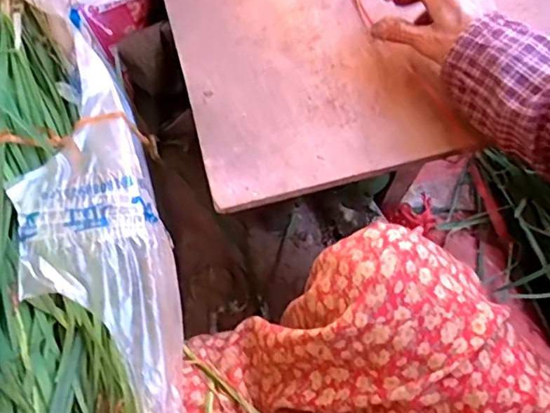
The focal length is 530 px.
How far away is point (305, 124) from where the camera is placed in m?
0.49

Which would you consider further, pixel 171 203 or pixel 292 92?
pixel 171 203

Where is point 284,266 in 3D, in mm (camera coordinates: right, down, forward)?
(14, 93, 845)

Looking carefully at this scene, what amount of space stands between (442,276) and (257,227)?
1.719 feet

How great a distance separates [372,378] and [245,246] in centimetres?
50.4

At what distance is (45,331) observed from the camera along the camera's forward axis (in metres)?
0.39

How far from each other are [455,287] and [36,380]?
0.29 meters

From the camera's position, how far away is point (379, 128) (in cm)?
49.8

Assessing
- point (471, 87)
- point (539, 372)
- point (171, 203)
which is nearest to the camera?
point (539, 372)

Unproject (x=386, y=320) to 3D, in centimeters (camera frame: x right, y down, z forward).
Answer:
(7.1, 7.3, 35.0)

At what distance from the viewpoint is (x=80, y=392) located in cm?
38.7

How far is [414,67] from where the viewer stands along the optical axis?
0.51 metres

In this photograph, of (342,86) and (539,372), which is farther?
(342,86)

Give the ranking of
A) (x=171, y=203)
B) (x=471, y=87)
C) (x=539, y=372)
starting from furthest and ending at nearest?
(x=171, y=203), (x=471, y=87), (x=539, y=372)

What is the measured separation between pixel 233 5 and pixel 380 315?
37.1 cm

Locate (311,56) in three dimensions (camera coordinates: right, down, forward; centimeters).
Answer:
(3.6, -15.1, 53.0)

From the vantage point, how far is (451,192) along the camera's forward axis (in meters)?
0.91

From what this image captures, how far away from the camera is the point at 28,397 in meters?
0.36

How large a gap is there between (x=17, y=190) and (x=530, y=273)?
2.265 ft

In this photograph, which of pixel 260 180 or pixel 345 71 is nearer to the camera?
pixel 260 180

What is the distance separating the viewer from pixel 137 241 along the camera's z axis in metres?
0.39

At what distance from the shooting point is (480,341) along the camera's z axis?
13.59 inches

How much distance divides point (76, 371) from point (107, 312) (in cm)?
6.6
